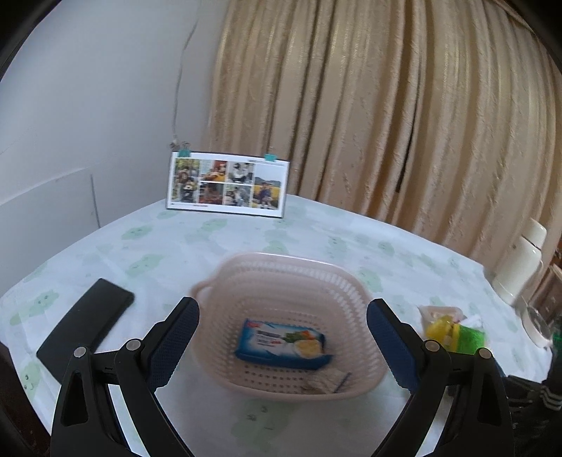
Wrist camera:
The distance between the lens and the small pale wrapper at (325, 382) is 162 mm.
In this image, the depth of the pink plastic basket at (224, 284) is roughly 220 mm.
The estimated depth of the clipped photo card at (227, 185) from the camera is 491 mm.
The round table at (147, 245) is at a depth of 334 mm.
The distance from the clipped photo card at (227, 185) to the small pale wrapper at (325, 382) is 450 mm.
